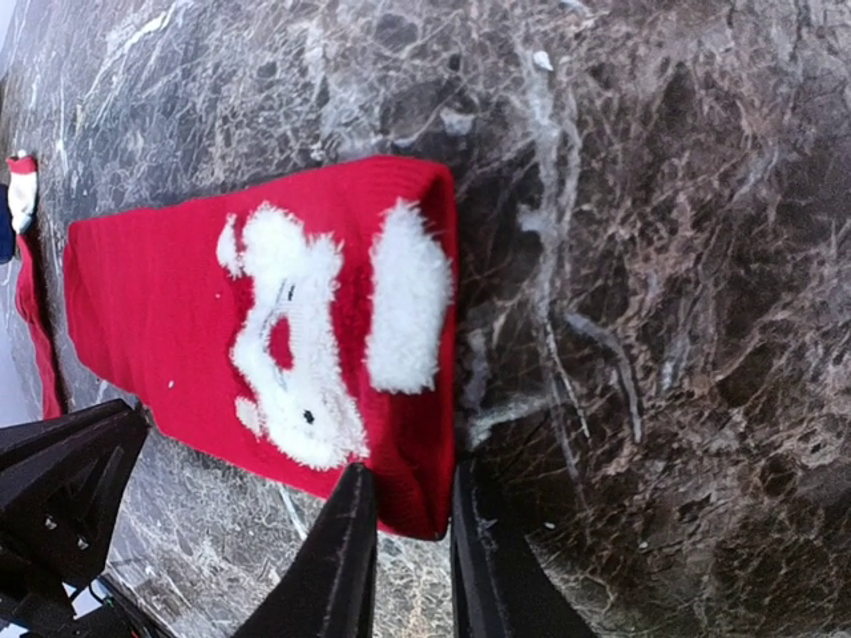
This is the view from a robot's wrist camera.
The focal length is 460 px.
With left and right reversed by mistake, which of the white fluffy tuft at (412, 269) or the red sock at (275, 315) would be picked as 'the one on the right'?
the red sock
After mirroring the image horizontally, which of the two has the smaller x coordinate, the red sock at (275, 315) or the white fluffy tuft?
the white fluffy tuft
